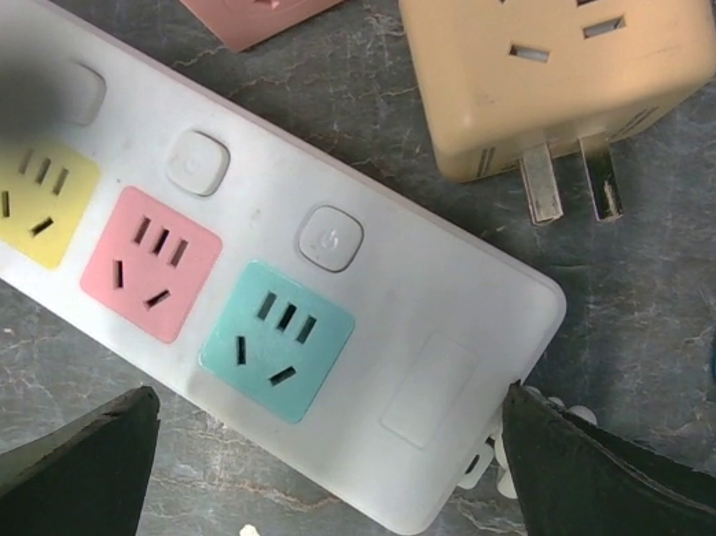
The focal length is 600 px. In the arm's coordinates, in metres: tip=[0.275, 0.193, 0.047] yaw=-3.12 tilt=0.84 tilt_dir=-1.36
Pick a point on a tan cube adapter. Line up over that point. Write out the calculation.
Tan cube adapter: at (549, 74)
Where the gripper would land: (335, 395)
Offset right in the picture ~ 0.050 m
Offset up in the picture ~ 0.069 m
Picture right, in the arm's axes = (cos(yaw), sin(yaw)) = (cos(-3.12), sin(-3.12)) = (-1.000, -0.022)
Picture up, in the arm's axes = (-sin(yaw), cos(yaw)) = (0.022, -1.000)
Move = offset right * picture right + offset up * picture up = 0.050 * (-1.000, -0.022) + 0.069 * (0.022, -1.000) = (-0.048, -0.070) m
Target = tip + move = (0.275, 0.193) + (-0.048, -0.070) = (0.227, 0.123) m
Distance to move = sqrt((-0.048)**2 + (-0.070)**2) = 0.085 m
Lined up before the move (within 0.02 m)? 0.085 >= 0.02, so no
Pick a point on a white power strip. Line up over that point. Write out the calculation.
White power strip: at (305, 303)
Where the gripper would land: (335, 395)
Offset right in the picture ~ -0.007 m
Offset up in the picture ~ 0.024 m
Picture right, in the arm's axes = (cos(yaw), sin(yaw)) = (cos(-3.12), sin(-3.12)) = (-1.000, -0.022)
Picture up, in the arm's axes = (-sin(yaw), cos(yaw)) = (0.022, -1.000)
Move = offset right * picture right + offset up * picture up = -0.007 * (-1.000, -0.022) + 0.024 * (0.022, -1.000) = (0.008, -0.024) m
Target = tip + move = (0.275, 0.193) + (0.008, -0.024) = (0.283, 0.169) m
Distance to move = sqrt(0.008**2 + (-0.024)**2) = 0.025 m
Lined up before the move (within 0.02 m)? 0.025 >= 0.02, so no
